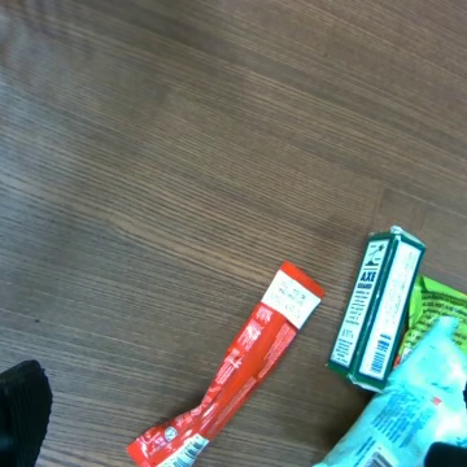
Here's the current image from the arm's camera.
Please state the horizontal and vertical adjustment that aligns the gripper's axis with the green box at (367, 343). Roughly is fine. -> Right by 64 mm, then down by 95 mm.
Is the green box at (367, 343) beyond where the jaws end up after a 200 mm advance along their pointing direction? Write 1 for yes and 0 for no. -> 0
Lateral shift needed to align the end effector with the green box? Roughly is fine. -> Right by 64 mm.
